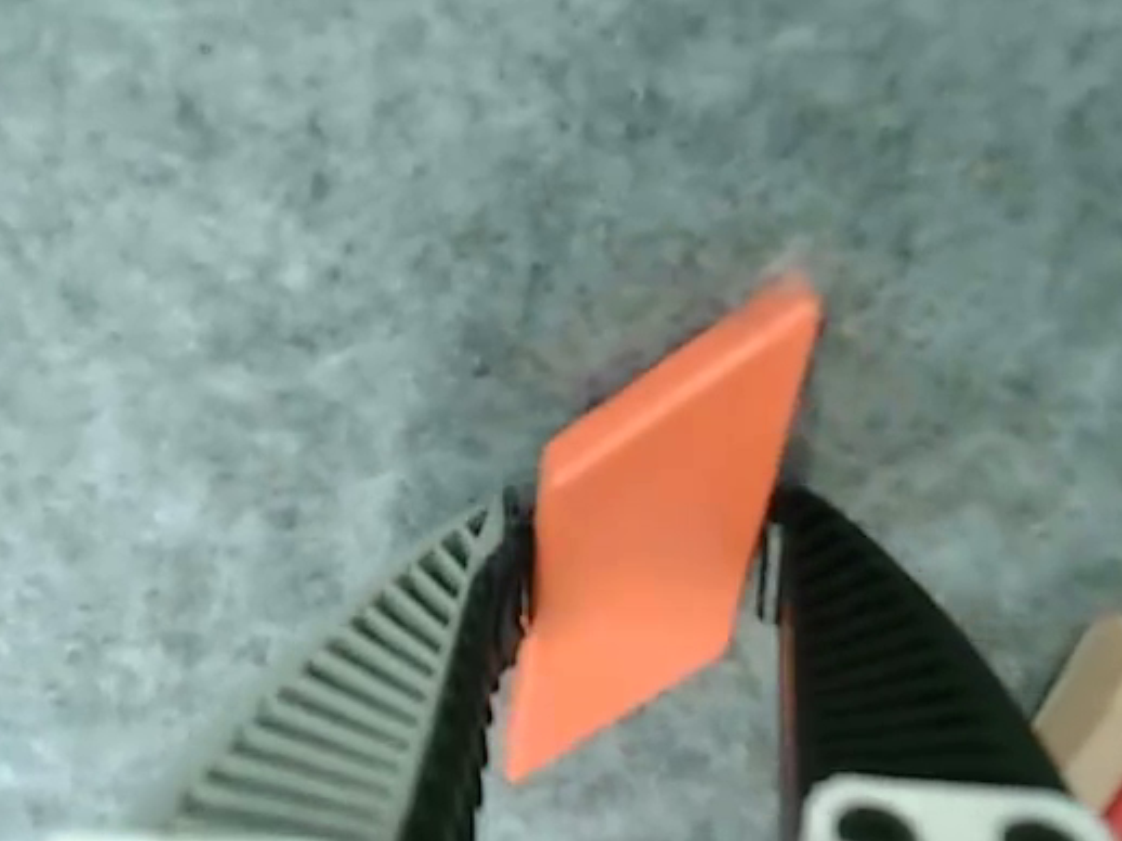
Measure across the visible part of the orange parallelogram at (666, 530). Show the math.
Physical size ~ 2.7 cm
Edges: (536, 493), (753, 555)
Size in pixels = sqrt((753 - 536)**2 + (555 - 493)**2) = 226 px
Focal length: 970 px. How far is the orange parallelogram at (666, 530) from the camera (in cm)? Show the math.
Distance = focal length * physical size / size in pixels = 970 * 2.7 / 226 = 11.6 cm
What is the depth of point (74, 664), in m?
0.126
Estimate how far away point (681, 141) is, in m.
0.096
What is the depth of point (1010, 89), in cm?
9.3
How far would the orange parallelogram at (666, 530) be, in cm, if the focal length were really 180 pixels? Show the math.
Distance = focal length * physical size / size in pixels = 180 * 2.7 / 226 = 2.2 cm
